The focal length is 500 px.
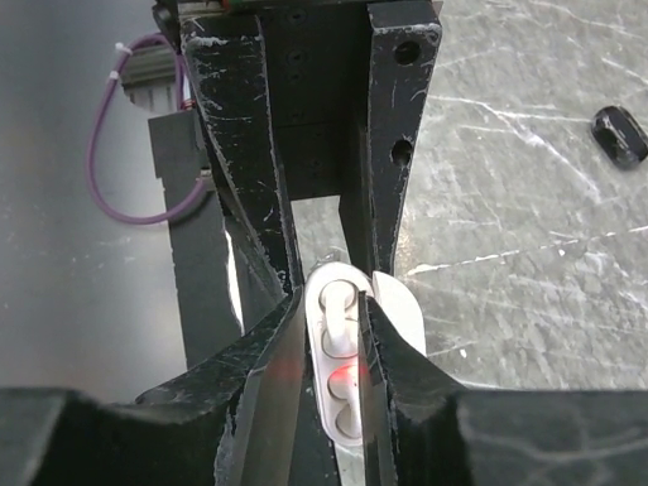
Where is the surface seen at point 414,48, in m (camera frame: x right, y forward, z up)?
(0.027, 0.145, 0.057)

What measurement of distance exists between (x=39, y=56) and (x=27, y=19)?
0.05 meters

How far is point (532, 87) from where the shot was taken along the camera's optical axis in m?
0.52

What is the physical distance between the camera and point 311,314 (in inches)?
6.74

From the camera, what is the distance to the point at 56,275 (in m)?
0.48

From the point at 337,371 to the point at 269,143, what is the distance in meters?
0.08

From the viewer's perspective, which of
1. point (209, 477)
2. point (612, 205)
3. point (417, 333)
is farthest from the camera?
point (612, 205)

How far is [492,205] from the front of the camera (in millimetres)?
493

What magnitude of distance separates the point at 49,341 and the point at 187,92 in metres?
0.28

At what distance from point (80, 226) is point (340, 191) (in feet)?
1.18

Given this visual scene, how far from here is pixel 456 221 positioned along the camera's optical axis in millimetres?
489

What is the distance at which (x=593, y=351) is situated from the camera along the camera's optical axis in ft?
1.51

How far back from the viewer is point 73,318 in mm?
467

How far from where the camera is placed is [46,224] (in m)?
0.49

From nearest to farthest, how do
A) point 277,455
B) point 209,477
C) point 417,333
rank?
point 209,477 → point 277,455 → point 417,333

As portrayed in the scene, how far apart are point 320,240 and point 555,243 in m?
0.23

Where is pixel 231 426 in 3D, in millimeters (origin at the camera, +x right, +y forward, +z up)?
(-13, 73, -27)

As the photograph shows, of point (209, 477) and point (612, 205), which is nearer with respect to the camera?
point (209, 477)

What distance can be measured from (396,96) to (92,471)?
13.5cm

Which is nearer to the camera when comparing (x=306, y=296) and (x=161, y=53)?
(x=306, y=296)

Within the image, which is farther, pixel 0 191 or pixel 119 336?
pixel 0 191

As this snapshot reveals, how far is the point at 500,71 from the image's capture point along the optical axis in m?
0.53

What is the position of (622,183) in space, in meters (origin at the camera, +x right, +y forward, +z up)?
(0.309, 0.498, 0.062)
